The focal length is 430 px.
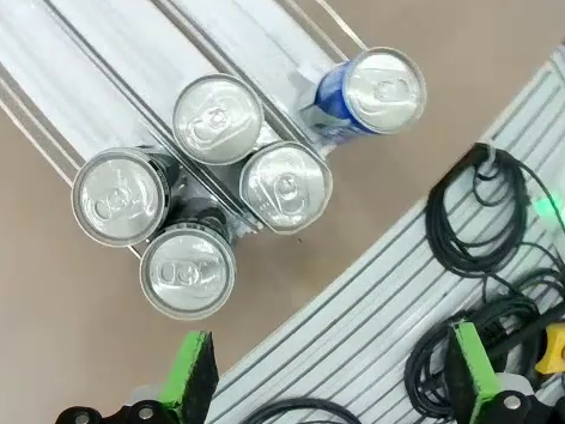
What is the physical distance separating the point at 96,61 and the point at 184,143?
18.0 centimetres

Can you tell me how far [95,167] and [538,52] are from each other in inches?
17.95

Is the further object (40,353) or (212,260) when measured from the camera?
(40,353)

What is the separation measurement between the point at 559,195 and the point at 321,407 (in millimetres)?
475

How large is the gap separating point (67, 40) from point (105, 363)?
0.310 m

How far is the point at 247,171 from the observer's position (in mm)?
237

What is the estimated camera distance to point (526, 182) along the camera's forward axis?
570 millimetres

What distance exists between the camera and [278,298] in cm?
40.2

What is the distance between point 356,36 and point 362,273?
310 mm

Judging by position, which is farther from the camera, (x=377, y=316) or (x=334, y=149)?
(x=377, y=316)

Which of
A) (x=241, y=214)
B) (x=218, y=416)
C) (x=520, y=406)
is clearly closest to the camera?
(x=520, y=406)

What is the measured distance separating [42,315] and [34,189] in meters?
0.125

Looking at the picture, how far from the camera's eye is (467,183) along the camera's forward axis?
1.826 ft

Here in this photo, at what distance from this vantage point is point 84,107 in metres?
0.344

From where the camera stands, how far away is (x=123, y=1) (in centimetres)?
33.5

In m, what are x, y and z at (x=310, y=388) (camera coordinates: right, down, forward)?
(0.041, 0.250, 0.582)

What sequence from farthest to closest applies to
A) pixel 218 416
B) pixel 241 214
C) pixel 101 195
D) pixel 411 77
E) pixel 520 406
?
pixel 218 416
pixel 241 214
pixel 411 77
pixel 101 195
pixel 520 406

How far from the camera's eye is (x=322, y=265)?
1.324 ft

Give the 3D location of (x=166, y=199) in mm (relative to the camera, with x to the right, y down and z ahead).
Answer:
(-63, -7, 233)

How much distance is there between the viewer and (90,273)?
1.229ft

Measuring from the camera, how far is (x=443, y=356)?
1.972 ft

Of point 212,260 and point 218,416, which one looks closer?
point 212,260

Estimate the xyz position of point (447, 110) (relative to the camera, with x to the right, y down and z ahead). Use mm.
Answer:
(163, -99, 399)
